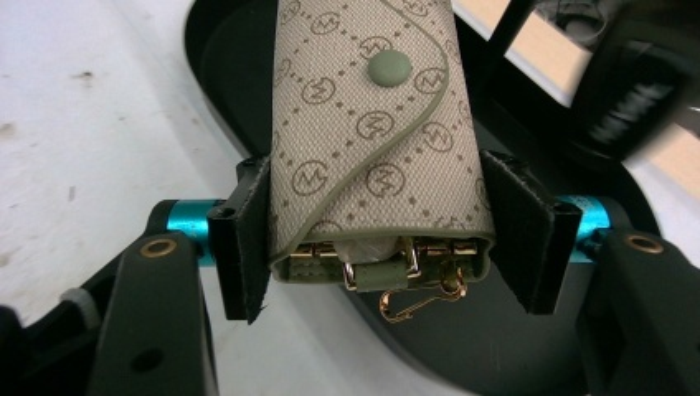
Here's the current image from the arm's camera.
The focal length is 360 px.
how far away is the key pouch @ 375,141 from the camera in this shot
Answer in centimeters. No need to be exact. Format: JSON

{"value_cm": 9}

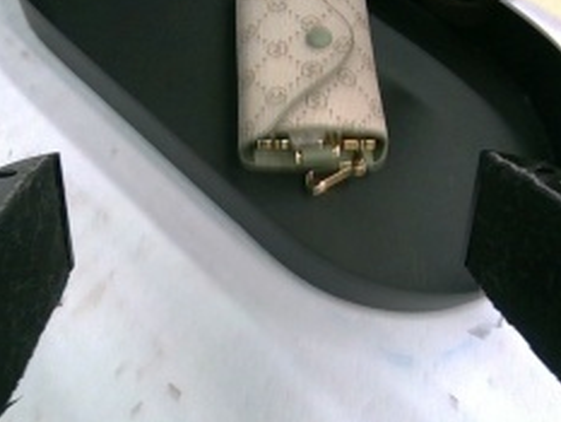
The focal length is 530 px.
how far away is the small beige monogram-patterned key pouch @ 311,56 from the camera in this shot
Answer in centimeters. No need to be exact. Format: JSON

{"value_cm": 21}

